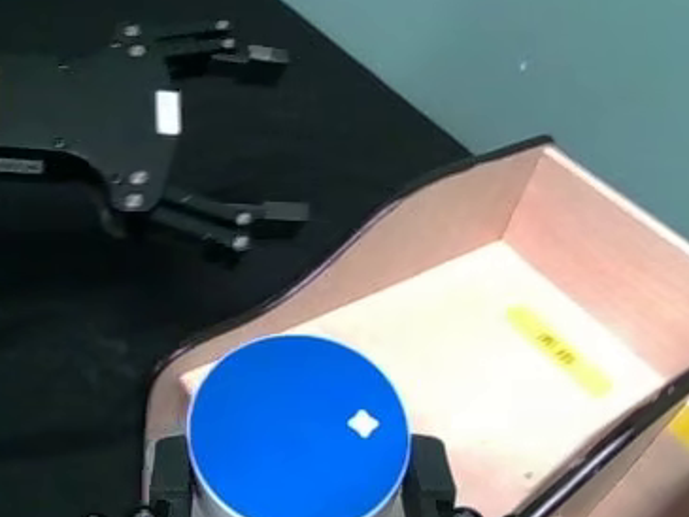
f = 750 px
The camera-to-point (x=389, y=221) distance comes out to 0.28 m.
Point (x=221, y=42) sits 0.31 m from the camera.
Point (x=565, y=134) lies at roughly 0.51 m from the camera.
